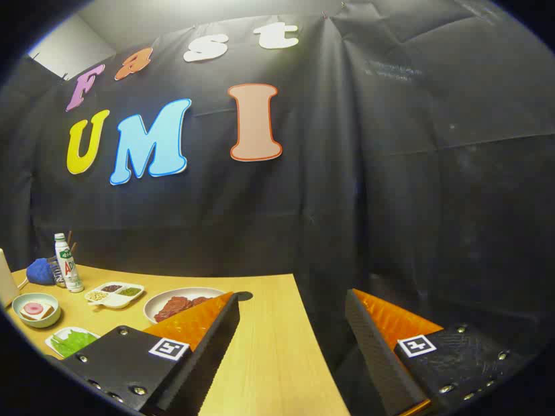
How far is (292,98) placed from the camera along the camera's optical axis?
25.45 inches

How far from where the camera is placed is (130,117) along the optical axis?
0.63 metres

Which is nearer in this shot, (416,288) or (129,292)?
(129,292)

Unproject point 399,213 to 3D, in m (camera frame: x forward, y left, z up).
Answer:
(0.539, -0.334, -0.016)

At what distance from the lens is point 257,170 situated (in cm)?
64.9

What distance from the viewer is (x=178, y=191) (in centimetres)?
63.5

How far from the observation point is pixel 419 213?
1.656ft

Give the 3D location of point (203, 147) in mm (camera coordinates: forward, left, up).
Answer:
(631, 233, 214)

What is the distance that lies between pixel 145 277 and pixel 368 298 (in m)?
0.71

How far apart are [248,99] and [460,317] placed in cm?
100.4

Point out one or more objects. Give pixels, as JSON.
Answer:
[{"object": "leafy greens", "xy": [75, 341]}, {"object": "bread bowl", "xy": [35, 310]}]

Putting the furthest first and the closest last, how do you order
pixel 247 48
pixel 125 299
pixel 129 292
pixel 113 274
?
pixel 247 48 → pixel 113 274 → pixel 129 292 → pixel 125 299

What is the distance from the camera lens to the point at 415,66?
468mm

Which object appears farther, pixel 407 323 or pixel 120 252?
pixel 120 252

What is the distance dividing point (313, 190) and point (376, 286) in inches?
15.59

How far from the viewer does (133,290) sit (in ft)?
1.55

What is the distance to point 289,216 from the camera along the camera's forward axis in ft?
2.16

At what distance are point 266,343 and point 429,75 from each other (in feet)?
2.96
